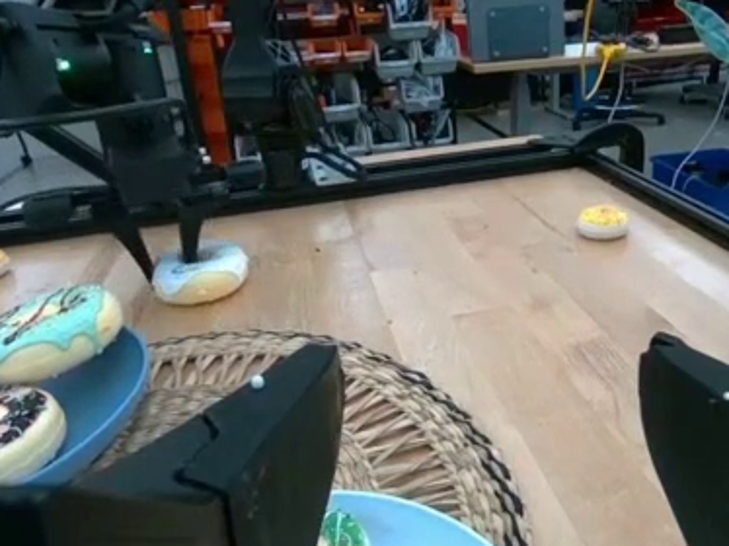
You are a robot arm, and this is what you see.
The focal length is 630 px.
Input: Should someone behind the camera, looking the same way, grab the teal donut with their left or right hand if they want to reach across their body?
Output: right
Input: During a right-to-left gripper sweep in the camera's view, is the teal donut reached after or before the gripper's present spot?
Output: after
